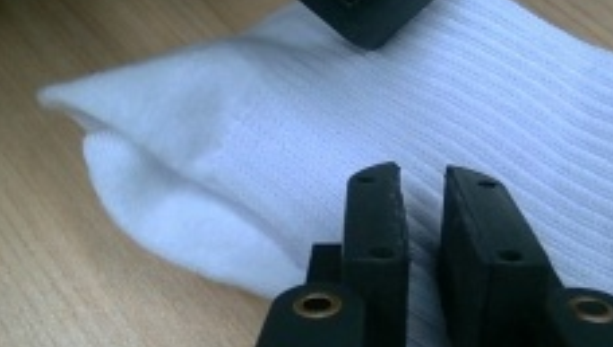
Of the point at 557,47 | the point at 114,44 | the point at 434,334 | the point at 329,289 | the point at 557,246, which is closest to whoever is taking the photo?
the point at 329,289

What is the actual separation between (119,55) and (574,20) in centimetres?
11.7

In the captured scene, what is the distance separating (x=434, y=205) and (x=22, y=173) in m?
0.094

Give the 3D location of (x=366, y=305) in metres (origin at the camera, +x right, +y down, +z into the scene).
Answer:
(0.008, 0.017, 0.075)

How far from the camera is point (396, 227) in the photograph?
81mm

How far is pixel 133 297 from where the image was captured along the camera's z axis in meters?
0.123

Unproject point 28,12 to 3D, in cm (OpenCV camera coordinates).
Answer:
(-7.4, -4.3, 16.7)

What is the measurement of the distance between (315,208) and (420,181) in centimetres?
2.1

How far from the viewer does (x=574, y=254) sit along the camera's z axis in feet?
0.377

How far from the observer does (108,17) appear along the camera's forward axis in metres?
0.163

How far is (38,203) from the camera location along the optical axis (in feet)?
0.449

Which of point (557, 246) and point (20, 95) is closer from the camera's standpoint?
point (557, 246)

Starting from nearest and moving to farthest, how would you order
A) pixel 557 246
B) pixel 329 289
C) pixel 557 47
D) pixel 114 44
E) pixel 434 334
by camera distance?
pixel 329 289
pixel 434 334
pixel 557 246
pixel 557 47
pixel 114 44

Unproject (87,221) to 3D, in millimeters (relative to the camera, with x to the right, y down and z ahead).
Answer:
(-47, 11, 133)

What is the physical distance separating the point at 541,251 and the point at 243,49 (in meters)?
0.095

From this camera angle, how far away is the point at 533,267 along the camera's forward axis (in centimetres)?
7.0

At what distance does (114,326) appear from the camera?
12.0 cm

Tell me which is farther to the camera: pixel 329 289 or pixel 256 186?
pixel 256 186

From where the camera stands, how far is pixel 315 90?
141 mm

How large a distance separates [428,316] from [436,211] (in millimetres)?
22

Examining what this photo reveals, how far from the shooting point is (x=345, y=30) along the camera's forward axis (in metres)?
0.134

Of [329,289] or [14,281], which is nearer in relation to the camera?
[329,289]
